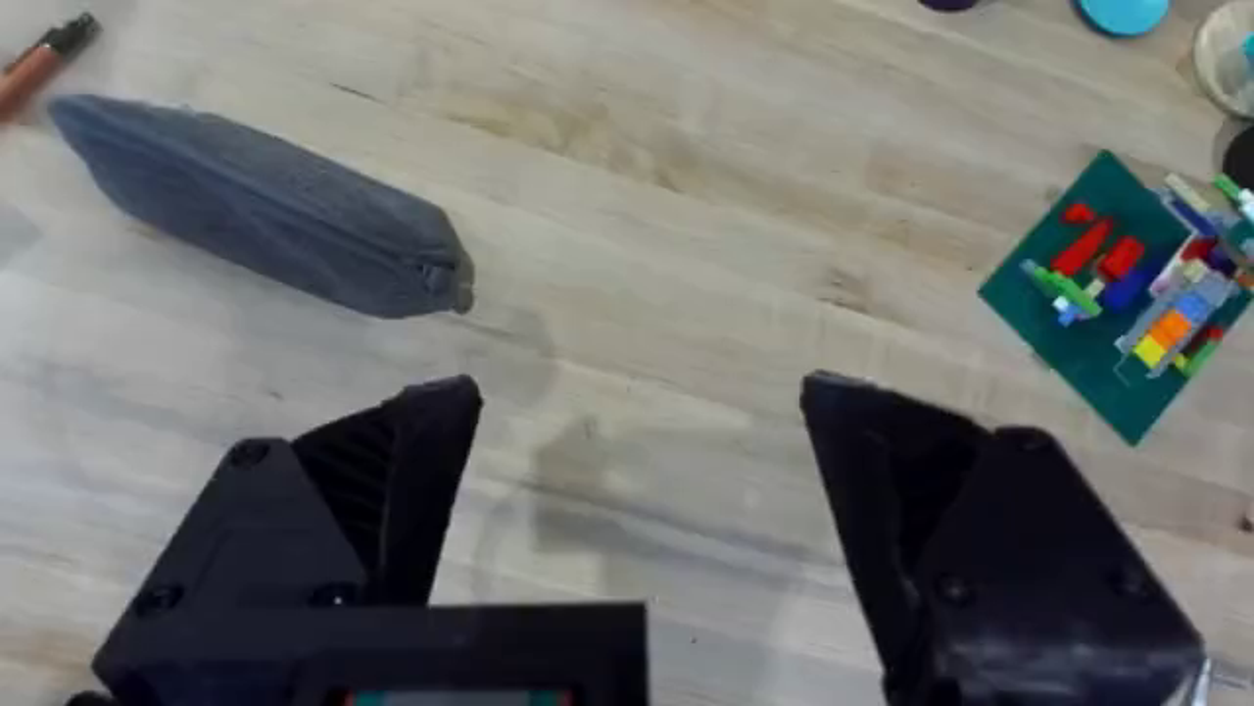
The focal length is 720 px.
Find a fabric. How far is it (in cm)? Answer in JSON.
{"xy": [206, 177], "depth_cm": 38.2}
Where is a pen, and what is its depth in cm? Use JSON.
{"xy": [32, 69], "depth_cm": 46.0}
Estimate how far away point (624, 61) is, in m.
0.515
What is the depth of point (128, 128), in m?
0.374
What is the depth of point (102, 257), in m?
0.458
